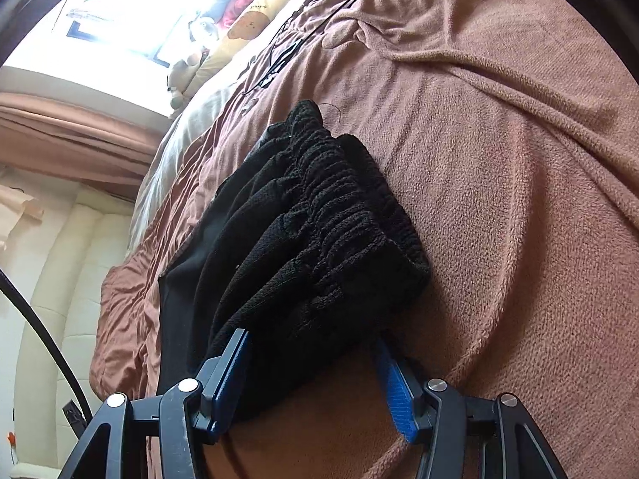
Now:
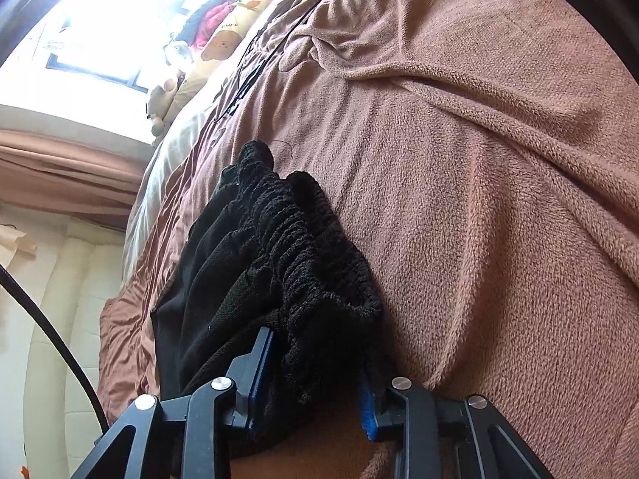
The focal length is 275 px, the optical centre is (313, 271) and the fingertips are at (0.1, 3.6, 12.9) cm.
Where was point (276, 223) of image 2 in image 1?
[326, 175]
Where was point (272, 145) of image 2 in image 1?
[321, 107]
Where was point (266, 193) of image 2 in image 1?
[316, 146]
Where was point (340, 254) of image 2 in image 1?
[392, 207]
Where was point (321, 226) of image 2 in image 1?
[370, 185]
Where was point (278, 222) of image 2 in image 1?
[328, 174]
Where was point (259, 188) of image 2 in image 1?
[310, 141]
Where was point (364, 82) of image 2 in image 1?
[411, 65]
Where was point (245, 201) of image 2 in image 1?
[295, 152]
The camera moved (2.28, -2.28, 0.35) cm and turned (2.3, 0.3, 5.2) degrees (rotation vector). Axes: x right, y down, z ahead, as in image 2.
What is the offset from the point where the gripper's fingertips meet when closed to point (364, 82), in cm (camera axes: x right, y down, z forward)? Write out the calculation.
In image 1: (411, 65)
Lens distortion: too large to triangulate
Depth ~ 15.0 cm
Right of the camera ~ 3.4 cm
Down from the camera ~ -12.6 cm
Offset = (right, down, depth) - fingertips = (3.4, -12.6, 15.0) - (0.1, 3.6, 12.9) = (3.3, -16.2, 2.1) cm
If I closed now, would that point be between the fingertips? no
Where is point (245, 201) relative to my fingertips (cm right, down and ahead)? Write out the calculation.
In image 1: (295, 152)
Lens distortion: small
Corrected for the turn = (295, 152) rotated by (-2.3, -0.3, -5.2) degrees = (284, 167)
Disparity in x = 284 - 245 = 39 px
Pixels from centre = 284 - 313 = -29 px
Depth = (focal length * move right - pixels from centre * move ahead) / disparity = (275 * 2.28 - (-29) * 0.35) / 39 = (627 - (-10.15)) / 39 = 637.15 / 39 = 16.3 cm
Right of the camera ~ -4.2 cm
Down from the camera ~ -4.3 cm
Offset = (right, down, depth) - fingertips = (-4.2, -4.3, 16.3) - (0.1, 3.6, 12.9) = (-4.3, -7.9, 3.4) cm
If I closed now, would that point be between the fingertips? no
